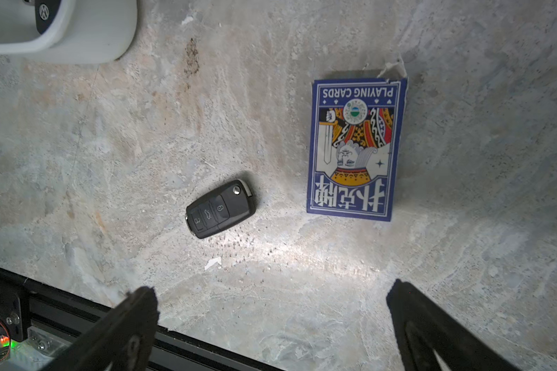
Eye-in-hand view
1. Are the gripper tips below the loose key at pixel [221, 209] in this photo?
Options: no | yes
yes
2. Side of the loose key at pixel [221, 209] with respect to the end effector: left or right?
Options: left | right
left
